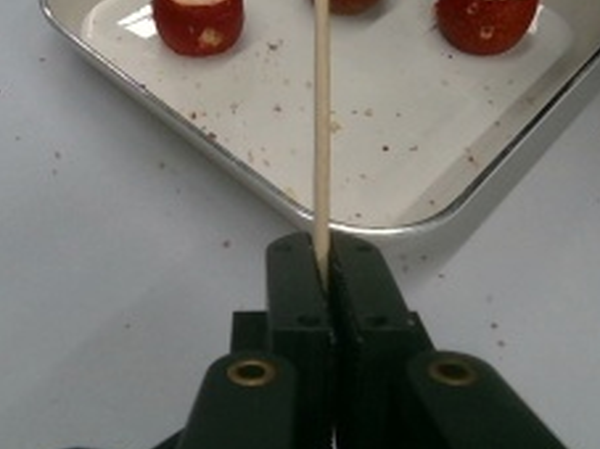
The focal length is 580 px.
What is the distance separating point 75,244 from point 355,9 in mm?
122

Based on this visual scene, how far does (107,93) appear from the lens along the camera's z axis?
0.589 feet

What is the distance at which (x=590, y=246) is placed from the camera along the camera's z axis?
0.536 feet

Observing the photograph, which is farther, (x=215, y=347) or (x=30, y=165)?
(x=30, y=165)

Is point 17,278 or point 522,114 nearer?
point 17,278

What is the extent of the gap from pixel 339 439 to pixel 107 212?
103 millimetres

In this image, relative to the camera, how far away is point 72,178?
160mm

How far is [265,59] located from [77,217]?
8.0 centimetres

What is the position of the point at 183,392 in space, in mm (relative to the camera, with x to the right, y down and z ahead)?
(-27, 39, 130)

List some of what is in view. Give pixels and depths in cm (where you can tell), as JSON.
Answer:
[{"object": "thin wooden skewer", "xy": [321, 91]}, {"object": "tray", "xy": [413, 215]}, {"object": "fruits", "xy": [196, 9], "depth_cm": 17.4}]

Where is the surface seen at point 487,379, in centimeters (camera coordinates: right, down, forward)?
(2.1, 1.7, 6.5)

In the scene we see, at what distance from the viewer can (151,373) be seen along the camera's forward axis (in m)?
0.13

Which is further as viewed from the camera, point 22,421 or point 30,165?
point 30,165

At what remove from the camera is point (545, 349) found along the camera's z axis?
5.70 inches

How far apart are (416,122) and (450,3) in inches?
1.73

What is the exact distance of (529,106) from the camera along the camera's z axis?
7.41 inches

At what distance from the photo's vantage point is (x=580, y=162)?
181 mm

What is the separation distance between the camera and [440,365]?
68 mm
